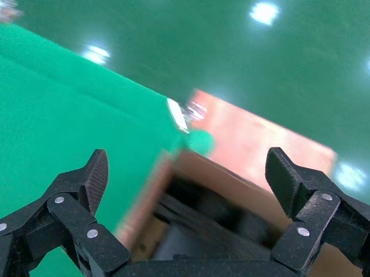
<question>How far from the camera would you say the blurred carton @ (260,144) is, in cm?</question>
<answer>51.4</answer>
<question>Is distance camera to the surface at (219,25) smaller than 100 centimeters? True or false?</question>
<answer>True</answer>
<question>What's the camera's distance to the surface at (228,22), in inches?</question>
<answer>22.8</answer>
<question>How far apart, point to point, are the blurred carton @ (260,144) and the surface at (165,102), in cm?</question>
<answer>21.3</answer>
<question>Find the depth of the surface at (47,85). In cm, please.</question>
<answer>53.1</answer>
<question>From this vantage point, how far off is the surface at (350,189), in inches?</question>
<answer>19.6</answer>
